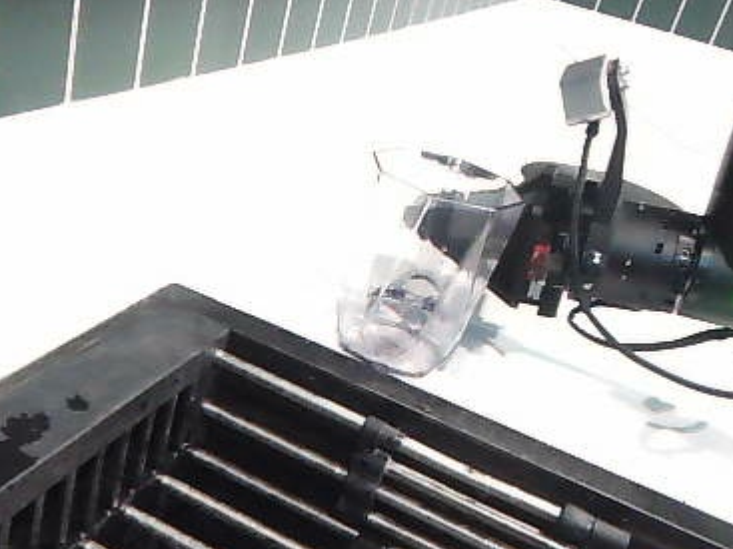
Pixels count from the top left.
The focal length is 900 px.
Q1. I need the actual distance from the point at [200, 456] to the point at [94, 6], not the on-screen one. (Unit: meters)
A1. ~0.279 meters

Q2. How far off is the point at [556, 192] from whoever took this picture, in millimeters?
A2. ~510 millimeters

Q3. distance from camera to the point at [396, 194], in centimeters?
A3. ~45.3 centimeters

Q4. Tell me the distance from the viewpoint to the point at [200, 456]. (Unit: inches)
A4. ~18.2 inches

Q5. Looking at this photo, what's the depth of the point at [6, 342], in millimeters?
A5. ~409 millimeters

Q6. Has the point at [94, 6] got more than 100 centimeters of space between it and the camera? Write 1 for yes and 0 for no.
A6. 0

